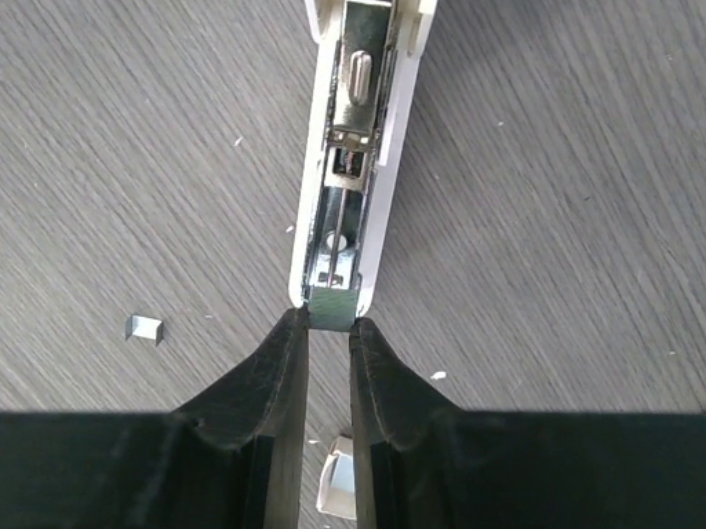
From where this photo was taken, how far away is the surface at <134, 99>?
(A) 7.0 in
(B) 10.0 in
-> (A)
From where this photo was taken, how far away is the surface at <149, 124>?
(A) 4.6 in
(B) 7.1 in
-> (B)
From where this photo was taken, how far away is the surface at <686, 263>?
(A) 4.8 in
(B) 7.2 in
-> (B)
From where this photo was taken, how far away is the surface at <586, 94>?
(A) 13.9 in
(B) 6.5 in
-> (B)
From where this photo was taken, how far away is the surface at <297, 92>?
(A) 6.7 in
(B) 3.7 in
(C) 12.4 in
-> (A)
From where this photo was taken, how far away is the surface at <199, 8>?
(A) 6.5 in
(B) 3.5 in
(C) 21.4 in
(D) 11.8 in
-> (A)
